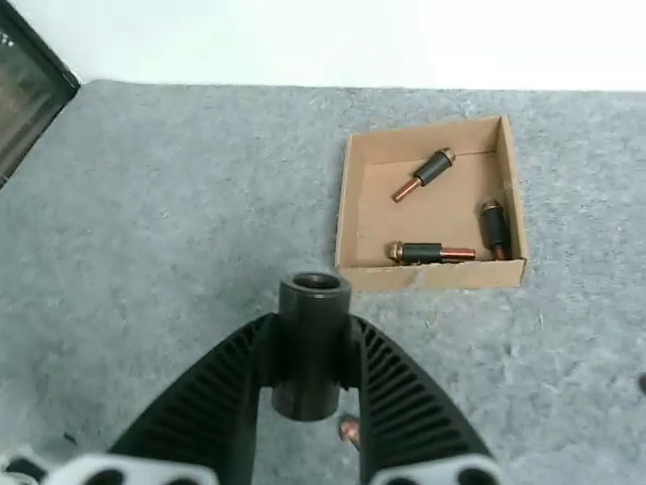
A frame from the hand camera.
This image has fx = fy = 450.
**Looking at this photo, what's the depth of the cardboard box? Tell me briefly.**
Seen from the camera, the cardboard box lies at a depth of 0.437 metres.

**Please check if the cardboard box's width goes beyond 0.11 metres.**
Yep

